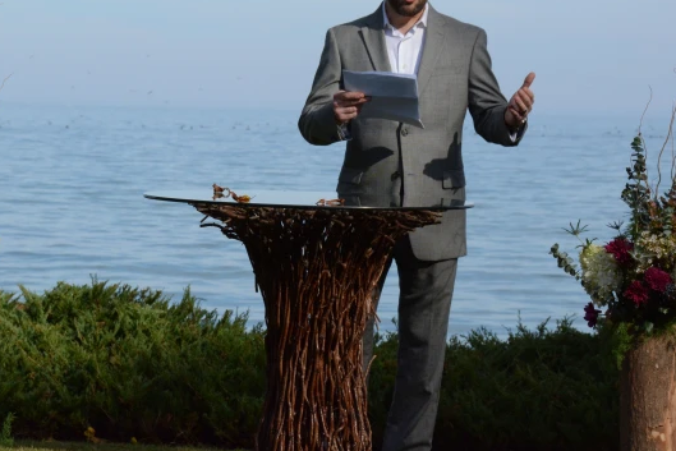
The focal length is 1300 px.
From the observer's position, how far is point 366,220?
15.3 ft

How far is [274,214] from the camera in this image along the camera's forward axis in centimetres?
464

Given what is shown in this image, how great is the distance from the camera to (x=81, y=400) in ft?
22.4

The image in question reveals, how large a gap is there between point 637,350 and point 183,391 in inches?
112

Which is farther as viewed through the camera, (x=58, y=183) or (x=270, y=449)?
(x=58, y=183)

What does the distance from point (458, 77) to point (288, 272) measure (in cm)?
119

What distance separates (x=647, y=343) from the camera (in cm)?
477

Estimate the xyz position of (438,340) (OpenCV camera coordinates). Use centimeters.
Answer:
(42, 48, 541)

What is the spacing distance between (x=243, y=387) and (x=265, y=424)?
1.96m

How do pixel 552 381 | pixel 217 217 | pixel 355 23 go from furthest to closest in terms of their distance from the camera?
pixel 552 381
pixel 355 23
pixel 217 217

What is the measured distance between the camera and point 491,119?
5.26 meters

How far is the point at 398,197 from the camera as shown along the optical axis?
521 centimetres

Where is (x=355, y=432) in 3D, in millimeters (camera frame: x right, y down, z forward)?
(67, 773, 4869)

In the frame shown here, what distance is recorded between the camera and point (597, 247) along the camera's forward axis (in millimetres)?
4904

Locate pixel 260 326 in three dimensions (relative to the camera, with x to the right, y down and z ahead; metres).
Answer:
(-0.47, 0.61, 7.87)

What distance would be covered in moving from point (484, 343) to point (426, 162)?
2.41 m

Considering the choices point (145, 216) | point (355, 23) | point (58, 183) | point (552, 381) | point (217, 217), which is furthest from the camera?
point (58, 183)

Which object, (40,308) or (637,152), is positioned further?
(40,308)

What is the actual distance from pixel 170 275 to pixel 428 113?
1042 cm

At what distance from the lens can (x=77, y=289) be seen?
25.2 ft

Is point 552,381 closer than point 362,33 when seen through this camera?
No

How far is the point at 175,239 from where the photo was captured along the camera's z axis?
61.7 feet

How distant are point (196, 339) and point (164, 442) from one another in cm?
73
